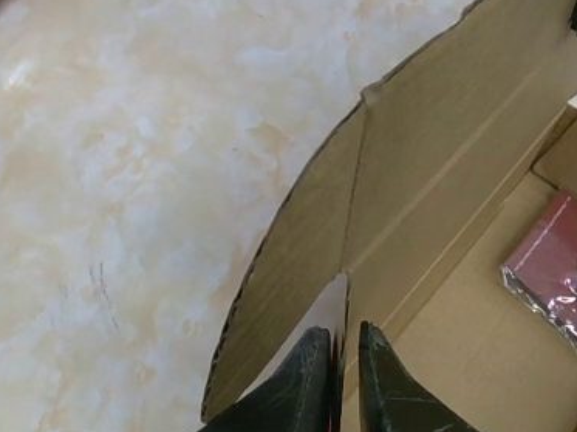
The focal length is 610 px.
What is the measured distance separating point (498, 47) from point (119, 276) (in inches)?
9.07

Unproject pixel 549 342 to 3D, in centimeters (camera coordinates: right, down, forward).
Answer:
(12.2, 5.9, 26.9)

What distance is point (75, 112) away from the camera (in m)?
0.336

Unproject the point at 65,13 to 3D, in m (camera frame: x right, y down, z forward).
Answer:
(-0.126, -0.114, 0.363)

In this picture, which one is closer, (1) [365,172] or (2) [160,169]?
(1) [365,172]

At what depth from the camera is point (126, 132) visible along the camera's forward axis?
1.083ft

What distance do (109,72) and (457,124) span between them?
267mm

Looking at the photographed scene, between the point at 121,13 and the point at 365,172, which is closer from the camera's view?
the point at 365,172

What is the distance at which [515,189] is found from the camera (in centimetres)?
29.8

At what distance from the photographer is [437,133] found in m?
0.116

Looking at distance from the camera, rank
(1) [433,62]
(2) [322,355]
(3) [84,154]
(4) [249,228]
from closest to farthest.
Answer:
(1) [433,62]
(2) [322,355]
(4) [249,228]
(3) [84,154]

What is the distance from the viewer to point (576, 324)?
0.265m

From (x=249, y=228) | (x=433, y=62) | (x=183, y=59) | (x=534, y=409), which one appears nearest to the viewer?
(x=433, y=62)

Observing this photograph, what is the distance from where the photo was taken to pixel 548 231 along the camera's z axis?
0.280 m

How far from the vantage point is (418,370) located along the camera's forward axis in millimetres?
268

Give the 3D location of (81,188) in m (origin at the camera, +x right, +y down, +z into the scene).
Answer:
(-0.105, -0.014, 0.318)

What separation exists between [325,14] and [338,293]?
0.262 meters

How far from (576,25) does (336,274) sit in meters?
0.081

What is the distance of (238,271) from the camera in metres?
0.296

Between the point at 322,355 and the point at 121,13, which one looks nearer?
the point at 322,355

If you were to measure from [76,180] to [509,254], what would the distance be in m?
0.219

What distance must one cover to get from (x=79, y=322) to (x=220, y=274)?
0.069m

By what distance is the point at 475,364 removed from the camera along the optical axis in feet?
0.877
